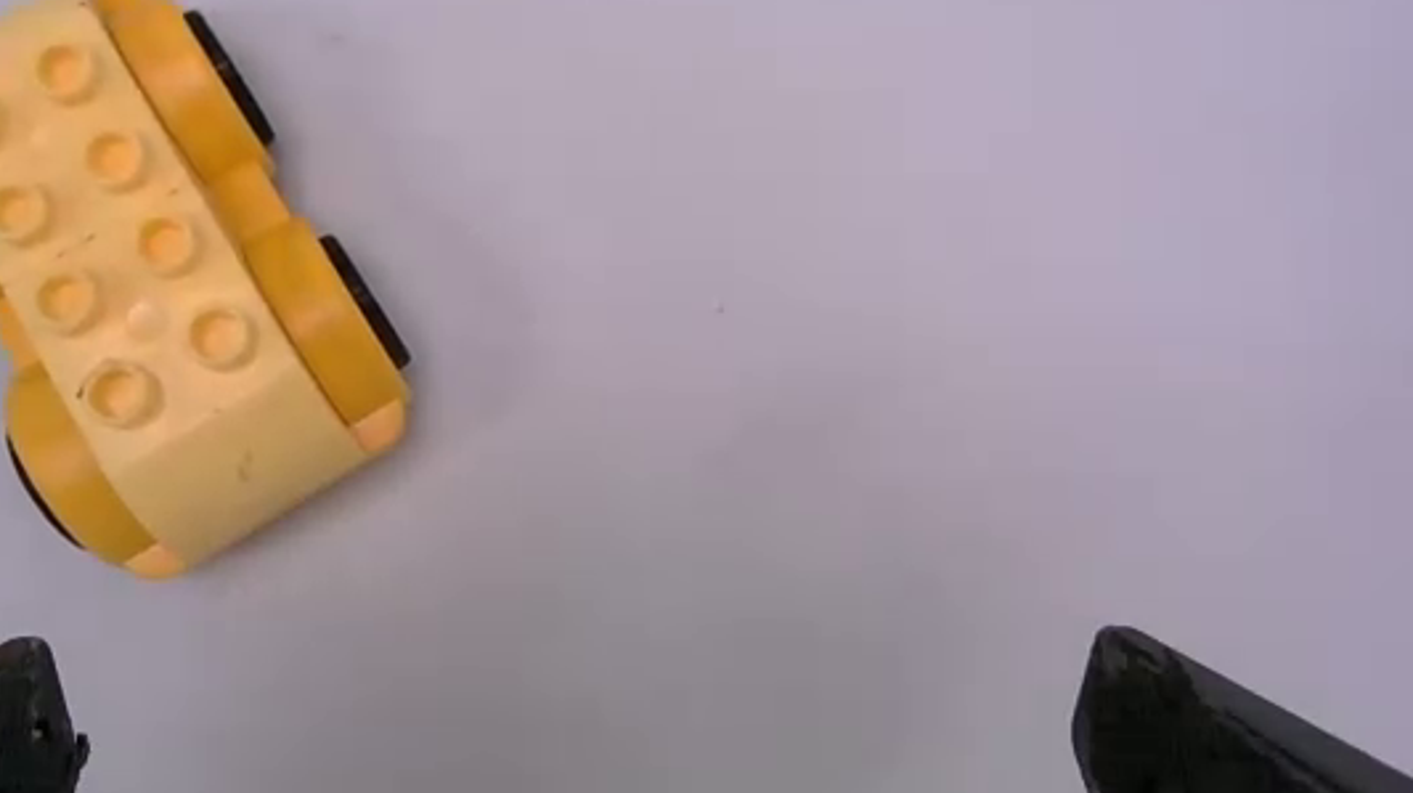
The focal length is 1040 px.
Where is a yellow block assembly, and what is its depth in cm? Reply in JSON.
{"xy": [72, 171], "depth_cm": 15.3}
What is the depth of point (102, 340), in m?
0.149
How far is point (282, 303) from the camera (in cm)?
15.7
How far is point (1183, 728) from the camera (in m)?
0.078
